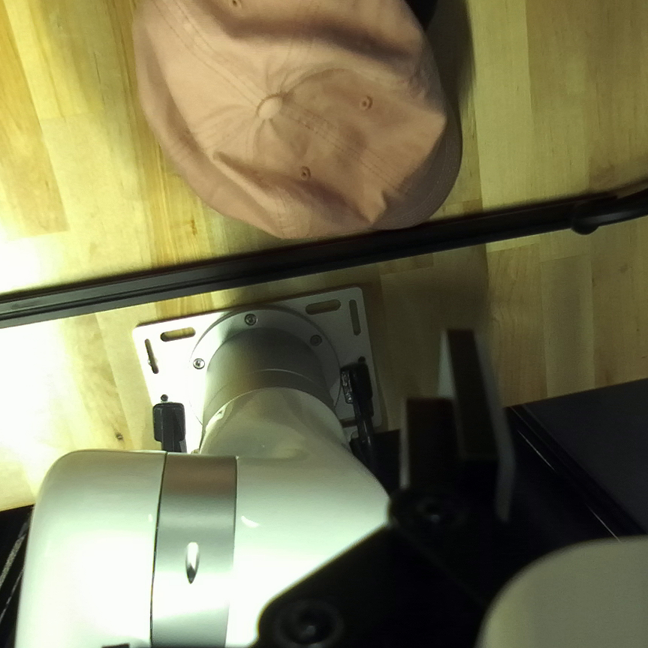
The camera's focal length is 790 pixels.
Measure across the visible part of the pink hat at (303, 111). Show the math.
Physical size ≈ 19.1 cm
Endpoints: (143, 111), (453, 111)
Apparent size = 453 − 143 = 310 px
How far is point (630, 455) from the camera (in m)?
0.89
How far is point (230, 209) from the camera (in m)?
0.51
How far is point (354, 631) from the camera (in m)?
0.09
